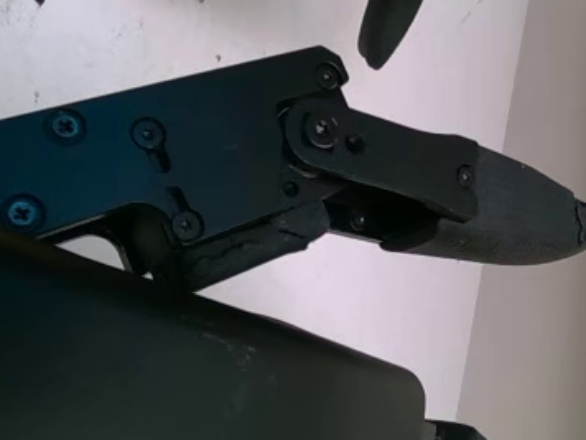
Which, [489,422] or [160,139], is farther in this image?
[489,422]

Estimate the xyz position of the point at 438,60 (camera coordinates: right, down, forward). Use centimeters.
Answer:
(12.3, -13.5, 53.6)

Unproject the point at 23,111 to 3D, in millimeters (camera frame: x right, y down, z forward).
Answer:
(-81, -33, 207)

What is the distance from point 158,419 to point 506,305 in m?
0.788

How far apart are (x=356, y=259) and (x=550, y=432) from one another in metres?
0.461

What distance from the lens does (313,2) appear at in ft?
1.154

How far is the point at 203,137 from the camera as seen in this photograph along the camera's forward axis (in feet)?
0.276

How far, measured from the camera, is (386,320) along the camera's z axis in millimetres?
491

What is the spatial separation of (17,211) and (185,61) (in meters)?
0.204

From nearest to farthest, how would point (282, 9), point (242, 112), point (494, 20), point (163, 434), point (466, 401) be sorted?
point (163, 434) < point (242, 112) < point (282, 9) < point (494, 20) < point (466, 401)

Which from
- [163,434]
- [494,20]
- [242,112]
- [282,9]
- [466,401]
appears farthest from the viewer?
[466,401]

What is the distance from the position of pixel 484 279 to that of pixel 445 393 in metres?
0.219

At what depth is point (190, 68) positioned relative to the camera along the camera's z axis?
0.270 meters

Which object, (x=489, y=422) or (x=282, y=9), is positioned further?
(x=489, y=422)

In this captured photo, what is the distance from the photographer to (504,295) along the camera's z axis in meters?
0.798

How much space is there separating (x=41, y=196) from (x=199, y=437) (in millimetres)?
31

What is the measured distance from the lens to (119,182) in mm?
78

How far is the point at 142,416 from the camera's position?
0.207ft

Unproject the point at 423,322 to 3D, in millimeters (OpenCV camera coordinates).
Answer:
(116, 90, 565)

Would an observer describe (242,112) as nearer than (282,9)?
Yes

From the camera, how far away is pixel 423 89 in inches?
20.04

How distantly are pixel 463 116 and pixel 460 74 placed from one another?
0.131 feet

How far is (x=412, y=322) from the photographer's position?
53.9 cm
